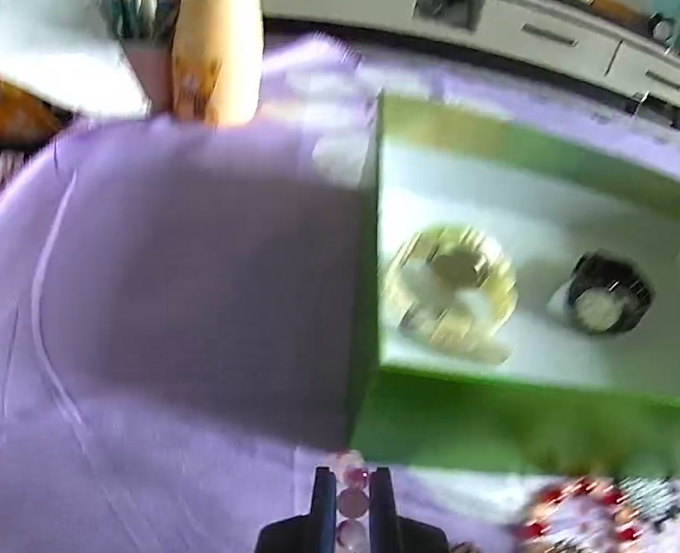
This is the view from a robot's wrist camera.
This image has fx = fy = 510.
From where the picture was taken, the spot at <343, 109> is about 16.9 inches away.
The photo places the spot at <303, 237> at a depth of 11.8 inches.
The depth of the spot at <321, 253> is 11.5 inches.
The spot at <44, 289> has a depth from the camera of 9.6 inches.
